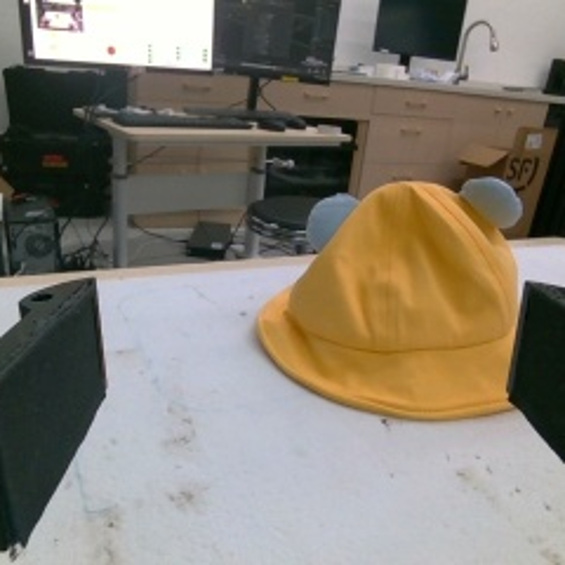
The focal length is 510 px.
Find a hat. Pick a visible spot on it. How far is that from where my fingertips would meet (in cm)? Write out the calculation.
Where the fingertips would meet: at (300, 316), depth ≈ 11.4 cm
Hat: at (406, 307), depth ≈ 32.1 cm
Forward = object depth − fingertip depth = 32.1 − 11.4 = 20.7 cm
Right of the fingertips ≈ 8.4 cm
Down from the fingertips ≈ 0.8 cm
Total distance = √(forward² + right² + down²) = √(20.7² + 8.4² + 0.8²) = 22.4 cm
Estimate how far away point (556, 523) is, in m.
0.238
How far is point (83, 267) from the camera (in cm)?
200.6
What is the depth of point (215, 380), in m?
0.324
